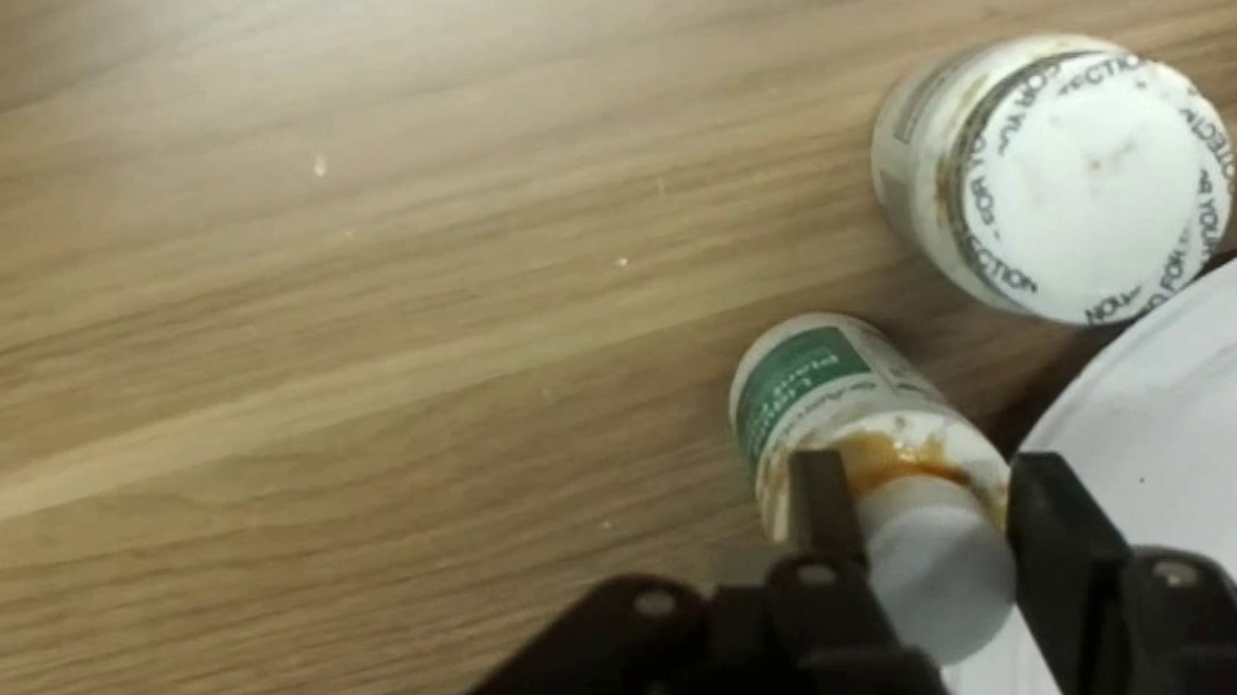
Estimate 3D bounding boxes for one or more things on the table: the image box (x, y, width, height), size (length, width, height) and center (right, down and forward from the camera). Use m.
white jar: [871, 35, 363, 290], [0.045, 0.039, 0.084], [0.070, -0.034, 0.196] m

